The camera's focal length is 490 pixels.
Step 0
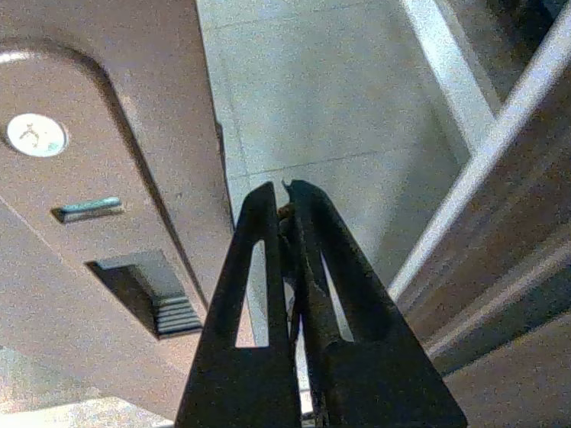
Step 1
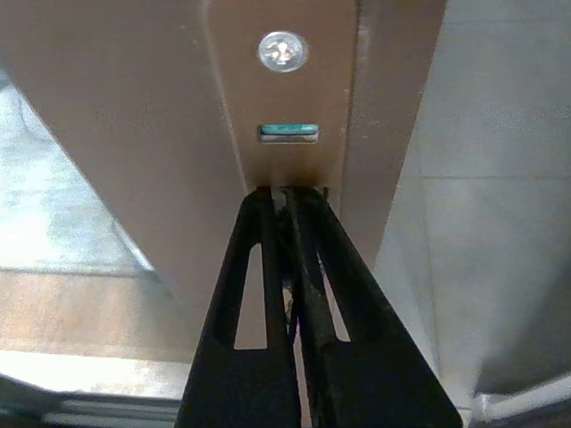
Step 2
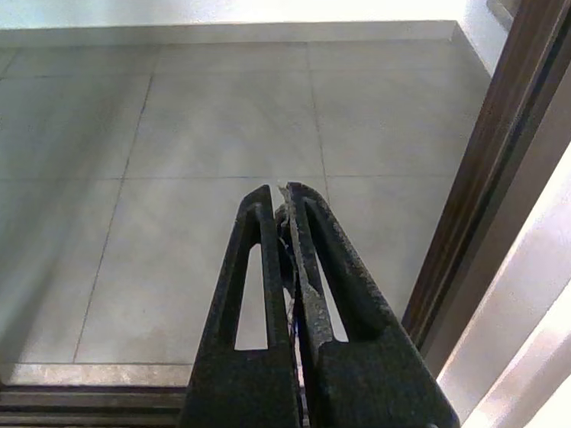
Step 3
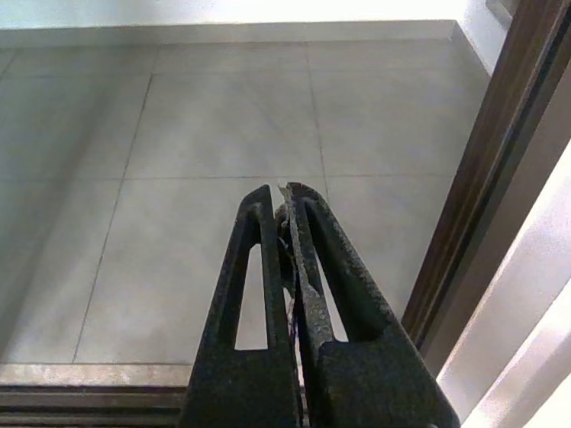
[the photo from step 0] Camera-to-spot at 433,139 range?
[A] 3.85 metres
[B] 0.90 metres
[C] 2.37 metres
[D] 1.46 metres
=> D
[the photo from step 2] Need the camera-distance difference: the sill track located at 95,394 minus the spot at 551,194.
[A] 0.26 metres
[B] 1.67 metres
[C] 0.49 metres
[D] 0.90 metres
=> C
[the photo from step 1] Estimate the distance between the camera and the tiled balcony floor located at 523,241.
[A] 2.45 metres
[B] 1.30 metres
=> B
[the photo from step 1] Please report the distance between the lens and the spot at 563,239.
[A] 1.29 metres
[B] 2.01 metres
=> A
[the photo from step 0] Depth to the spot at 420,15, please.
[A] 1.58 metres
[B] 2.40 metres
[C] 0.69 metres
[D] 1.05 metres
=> A
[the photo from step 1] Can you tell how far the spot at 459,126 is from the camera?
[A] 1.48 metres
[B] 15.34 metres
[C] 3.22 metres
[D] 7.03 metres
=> A
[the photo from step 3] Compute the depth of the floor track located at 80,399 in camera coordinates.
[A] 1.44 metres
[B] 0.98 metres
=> B
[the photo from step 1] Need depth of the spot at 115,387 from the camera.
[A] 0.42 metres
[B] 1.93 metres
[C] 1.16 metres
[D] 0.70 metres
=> C
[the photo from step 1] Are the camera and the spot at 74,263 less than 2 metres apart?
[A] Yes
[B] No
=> A
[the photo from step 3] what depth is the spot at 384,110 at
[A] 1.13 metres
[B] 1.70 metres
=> B
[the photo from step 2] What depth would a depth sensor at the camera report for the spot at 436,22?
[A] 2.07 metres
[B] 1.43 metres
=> A
